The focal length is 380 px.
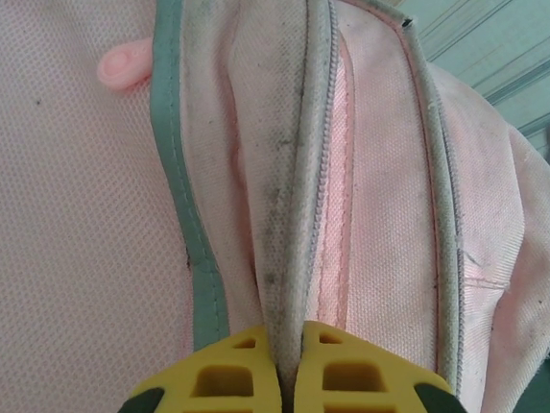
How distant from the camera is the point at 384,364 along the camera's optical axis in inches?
2.69

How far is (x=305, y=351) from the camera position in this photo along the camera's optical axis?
7.4cm

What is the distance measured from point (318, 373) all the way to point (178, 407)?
0.025 meters

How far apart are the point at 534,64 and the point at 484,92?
75mm

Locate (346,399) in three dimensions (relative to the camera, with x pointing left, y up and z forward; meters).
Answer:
(-0.011, -0.030, 0.059)

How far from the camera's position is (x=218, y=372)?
2.80 inches

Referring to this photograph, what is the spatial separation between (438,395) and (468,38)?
652mm

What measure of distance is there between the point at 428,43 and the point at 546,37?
0.164m

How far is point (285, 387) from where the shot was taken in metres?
0.064

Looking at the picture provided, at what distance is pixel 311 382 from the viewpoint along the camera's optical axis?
0.064 m

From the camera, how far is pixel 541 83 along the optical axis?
0.541 meters

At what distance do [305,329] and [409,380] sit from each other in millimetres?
27

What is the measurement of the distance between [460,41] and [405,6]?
10.7 cm

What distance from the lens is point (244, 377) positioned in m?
0.071

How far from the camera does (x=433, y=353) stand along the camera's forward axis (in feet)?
0.494

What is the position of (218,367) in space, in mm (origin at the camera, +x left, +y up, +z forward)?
(11, -30, 71)

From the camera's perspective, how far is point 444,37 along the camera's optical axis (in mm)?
593

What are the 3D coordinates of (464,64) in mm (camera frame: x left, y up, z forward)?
(-304, 228, 594)
